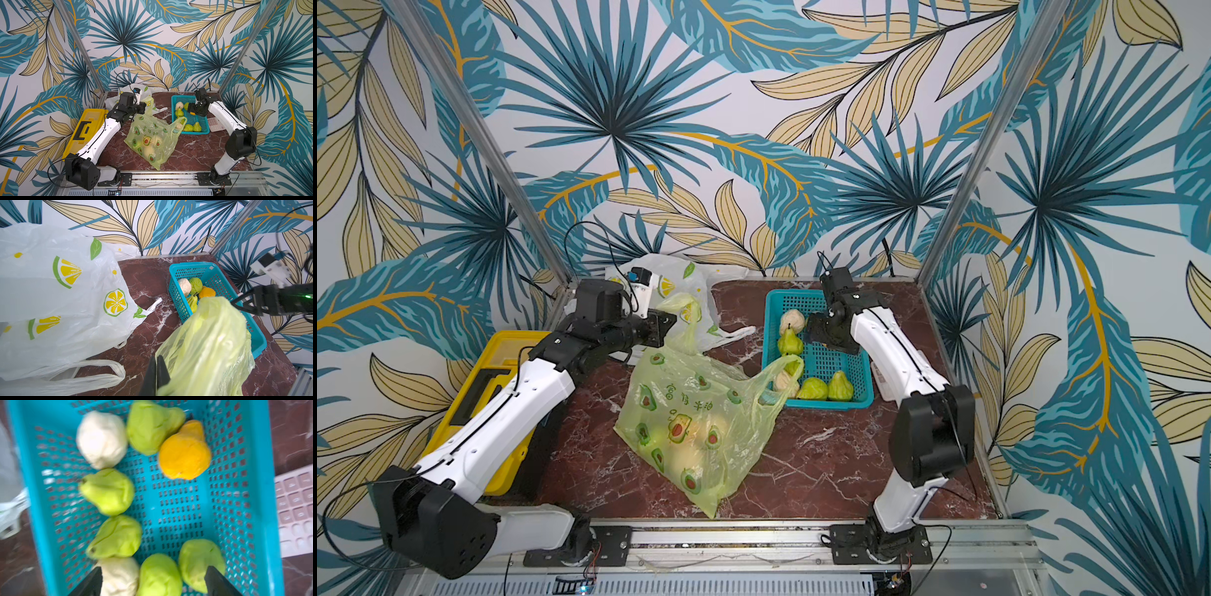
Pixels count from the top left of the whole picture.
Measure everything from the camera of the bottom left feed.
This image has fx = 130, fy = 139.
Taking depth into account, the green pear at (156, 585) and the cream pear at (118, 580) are 2.3 in apart.
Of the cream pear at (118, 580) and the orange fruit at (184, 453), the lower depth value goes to the orange fruit.
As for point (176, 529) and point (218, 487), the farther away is point (176, 529).
